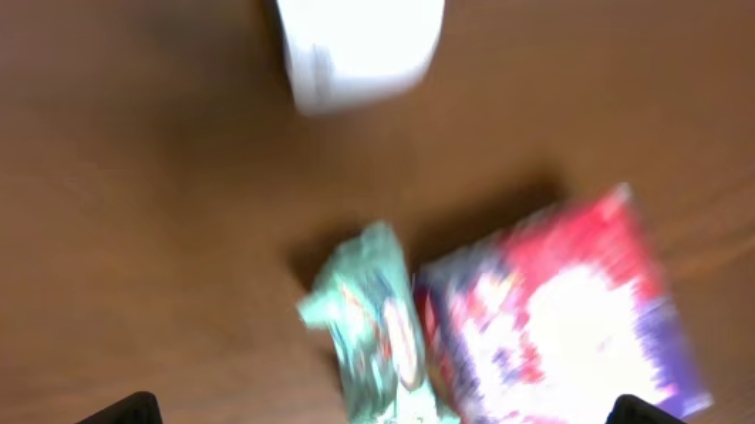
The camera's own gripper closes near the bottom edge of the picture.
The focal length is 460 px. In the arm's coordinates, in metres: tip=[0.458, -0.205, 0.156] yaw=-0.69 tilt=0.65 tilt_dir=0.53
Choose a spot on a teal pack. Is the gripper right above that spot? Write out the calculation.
Teal pack: pixel (359, 305)
Spot straight below the gripper: (302, 360)
Offset right in the picture: about 0.021 m
Offset up in the picture: about 0.029 m
Picture right, in the arm's axes = (cos(yaw), sin(yaw)) = (cos(-0.69), sin(-0.69)) = (0.771, -0.637)
Picture up, in the arm's axes = (-sin(yaw), cos(yaw)) = (0.637, 0.771)
Move = offset right * picture right + offset up * picture up = 0.021 * (0.771, -0.637) + 0.029 * (0.637, 0.771) = (0.035, 0.009) m
Goal = tip + move = (0.458, -0.205) + (0.035, 0.009) = (0.493, -0.196) m
Distance to move = sqrt(0.035^2 + 0.009^2) = 0.036 m
Lined up (within 0.02 m)? 0.036 >= 0.02, so no
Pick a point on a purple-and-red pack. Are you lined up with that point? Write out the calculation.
Purple-and-red pack: pixel (552, 326)
Spot straight below the gripper: (302, 360)
Offset right in the picture: about 0.113 m
Offset up in the picture: about 0.020 m
Picture right, in the arm's axes = (cos(yaw), sin(yaw)) = (cos(-0.69), sin(-0.69)) = (0.771, -0.637)
Picture up, in the arm's axes = (-sin(yaw), cos(yaw)) = (0.637, 0.771)
Move = offset right * picture right + offset up * picture up = 0.113 * (0.771, -0.637) + 0.020 * (0.637, 0.771) = (0.100, -0.057) m
Goal = tip + move = (0.458, -0.205) + (0.100, -0.057) = (0.558, -0.262) m
Distance to move = sqrt(0.100^2 + (-0.057)^2) = 0.115 m
Lined up (within 0.02 m)? 0.115 >= 0.02, so no
